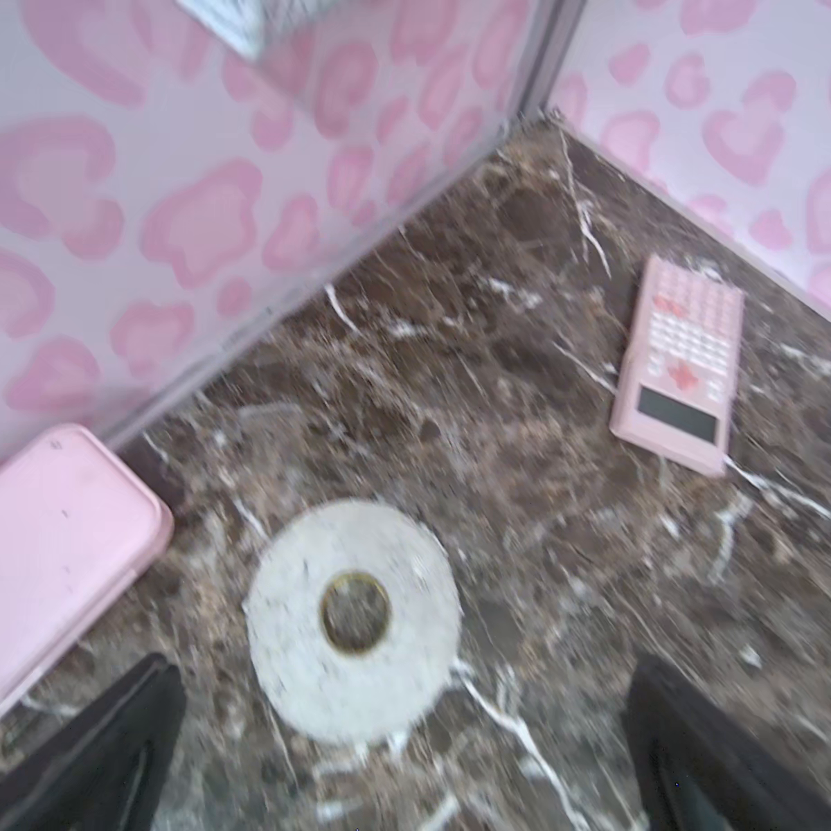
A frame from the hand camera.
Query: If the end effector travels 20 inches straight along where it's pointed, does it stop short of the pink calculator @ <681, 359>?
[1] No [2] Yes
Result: 1
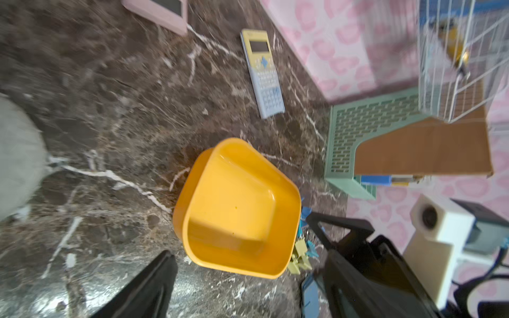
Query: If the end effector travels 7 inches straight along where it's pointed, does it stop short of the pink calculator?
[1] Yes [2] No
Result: 1
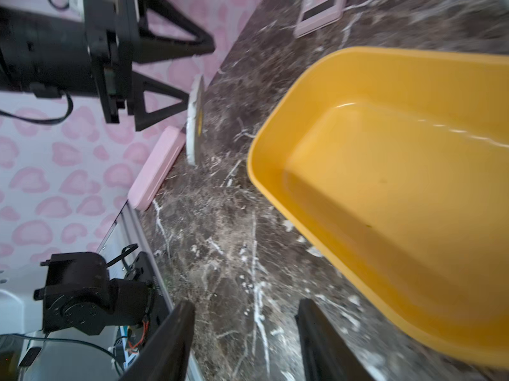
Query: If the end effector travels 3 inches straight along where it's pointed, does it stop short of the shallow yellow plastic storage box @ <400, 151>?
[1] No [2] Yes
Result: 2
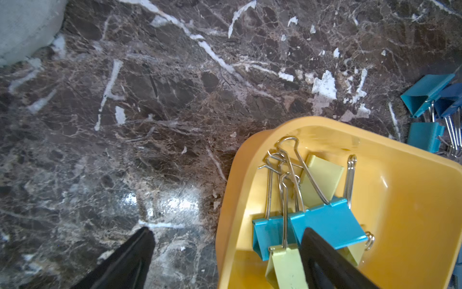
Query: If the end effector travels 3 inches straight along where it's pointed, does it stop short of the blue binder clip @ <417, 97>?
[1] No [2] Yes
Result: 2
